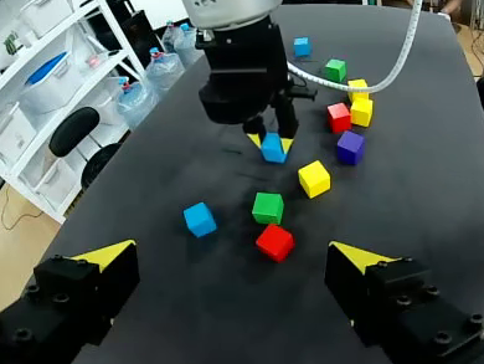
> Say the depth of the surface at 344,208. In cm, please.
31.2 cm
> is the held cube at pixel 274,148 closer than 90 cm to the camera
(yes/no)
yes
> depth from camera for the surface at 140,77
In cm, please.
164.1 cm
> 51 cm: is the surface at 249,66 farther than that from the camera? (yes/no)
no
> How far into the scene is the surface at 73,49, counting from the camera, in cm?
151.7 cm
